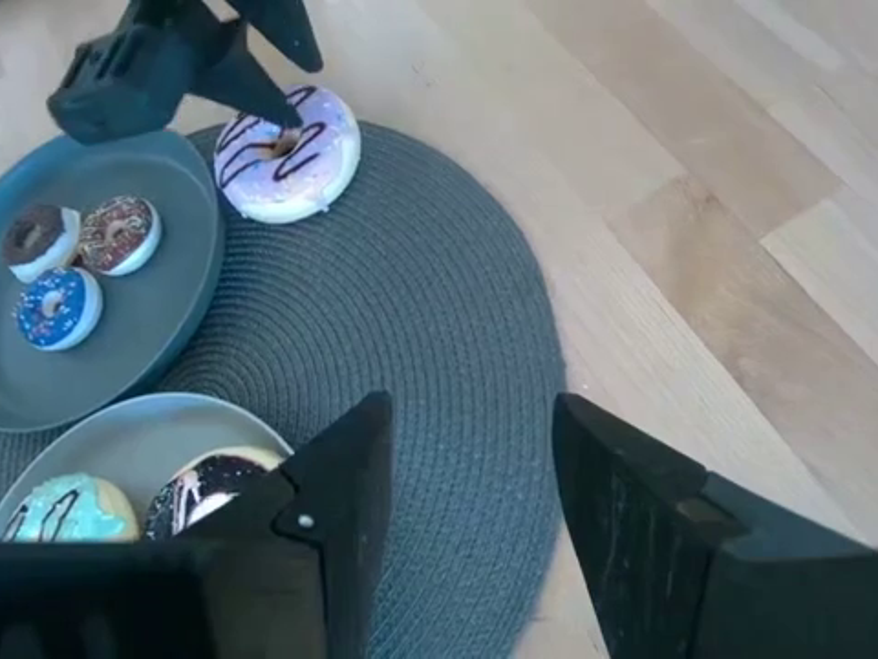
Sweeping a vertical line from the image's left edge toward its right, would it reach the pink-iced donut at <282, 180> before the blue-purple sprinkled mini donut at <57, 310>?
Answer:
No.
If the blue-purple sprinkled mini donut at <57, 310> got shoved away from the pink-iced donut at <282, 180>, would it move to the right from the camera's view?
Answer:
No.
